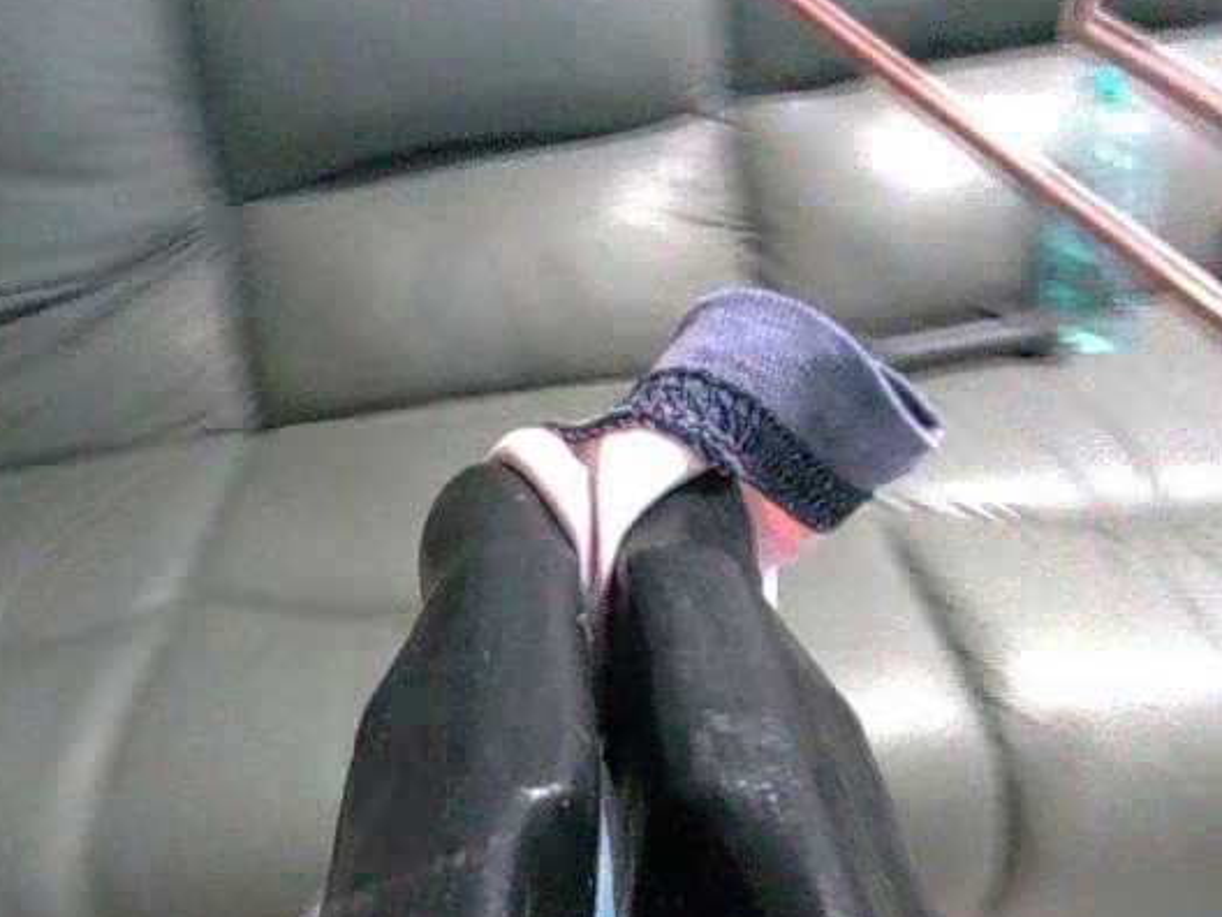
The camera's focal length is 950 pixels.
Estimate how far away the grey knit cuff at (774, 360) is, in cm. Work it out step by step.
Physical size ~ 1.8 cm
Edges: (734, 472), (796, 301)
Apparent size = sqrt((796 - 734)**2 + (472 - 301)**2) = 182 px
Distance from the camera = focal length * physical size / apparent size = 950 * 1.8 / 182 = 9.4 cm
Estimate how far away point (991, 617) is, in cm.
58.5
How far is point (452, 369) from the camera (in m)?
0.90
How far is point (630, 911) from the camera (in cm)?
6.5
